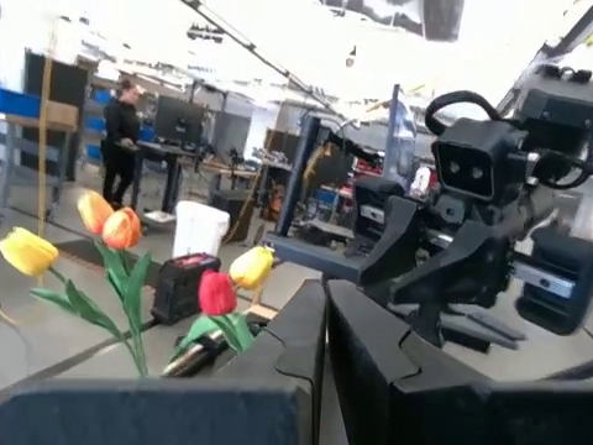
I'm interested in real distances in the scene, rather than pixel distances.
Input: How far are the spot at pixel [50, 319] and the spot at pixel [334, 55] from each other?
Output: 4.43 meters
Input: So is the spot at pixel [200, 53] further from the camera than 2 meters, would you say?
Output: yes
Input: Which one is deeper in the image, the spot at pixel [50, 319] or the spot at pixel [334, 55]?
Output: the spot at pixel [334, 55]
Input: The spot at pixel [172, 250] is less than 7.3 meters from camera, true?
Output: yes
